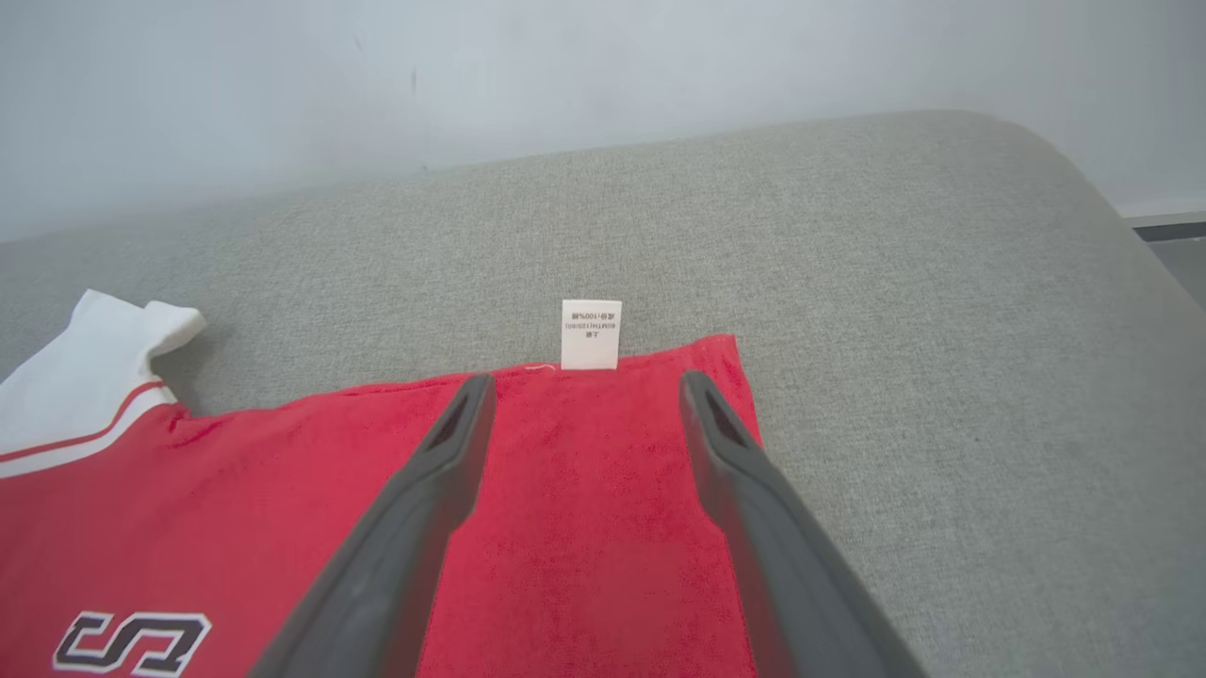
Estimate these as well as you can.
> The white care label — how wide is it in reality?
About 2.4 cm across.
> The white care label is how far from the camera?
I'd say 19.5 cm.
